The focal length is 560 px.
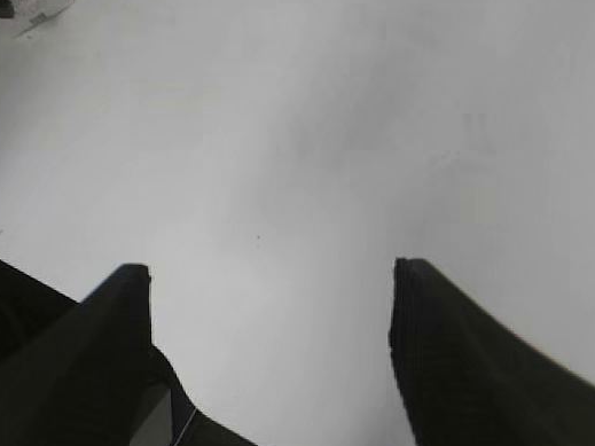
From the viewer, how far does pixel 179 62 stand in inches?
15.15

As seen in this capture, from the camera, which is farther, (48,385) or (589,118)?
(589,118)

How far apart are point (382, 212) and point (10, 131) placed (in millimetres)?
263

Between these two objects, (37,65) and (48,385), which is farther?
(37,65)

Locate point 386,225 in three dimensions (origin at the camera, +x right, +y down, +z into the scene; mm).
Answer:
(62, 1, 392)

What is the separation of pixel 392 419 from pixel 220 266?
0.512 feet

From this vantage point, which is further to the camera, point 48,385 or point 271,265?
point 271,265

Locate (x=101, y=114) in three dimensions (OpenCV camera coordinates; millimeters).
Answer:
(-136, -76, 384)

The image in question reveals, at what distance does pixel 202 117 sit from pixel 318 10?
0.363 ft

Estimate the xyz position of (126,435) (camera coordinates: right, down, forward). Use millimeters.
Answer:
(-32, 39, 106)

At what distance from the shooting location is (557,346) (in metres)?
0.399

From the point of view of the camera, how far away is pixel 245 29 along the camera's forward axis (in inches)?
15.20

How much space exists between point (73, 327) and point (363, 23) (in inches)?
13.64

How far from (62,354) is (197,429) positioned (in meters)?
1.026

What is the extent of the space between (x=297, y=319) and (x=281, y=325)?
1.2cm

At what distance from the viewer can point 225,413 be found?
392 mm

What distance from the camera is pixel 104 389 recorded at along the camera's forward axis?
93 mm

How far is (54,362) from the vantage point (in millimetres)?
81

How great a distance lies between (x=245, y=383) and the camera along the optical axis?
0.392m

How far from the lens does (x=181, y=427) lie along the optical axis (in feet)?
3.315

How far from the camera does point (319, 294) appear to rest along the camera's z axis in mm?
392
